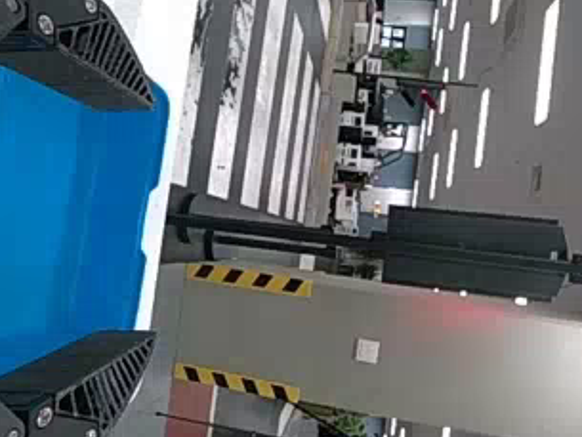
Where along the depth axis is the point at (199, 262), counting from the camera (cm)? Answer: 286.5 centimeters
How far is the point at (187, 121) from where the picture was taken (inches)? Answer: 94.5 inches
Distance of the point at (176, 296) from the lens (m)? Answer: 2.535 meters
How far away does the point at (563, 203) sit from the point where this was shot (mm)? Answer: 3586 millimeters
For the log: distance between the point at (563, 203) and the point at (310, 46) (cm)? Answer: 367.8 centimeters
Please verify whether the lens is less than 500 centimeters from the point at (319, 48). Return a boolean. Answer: false
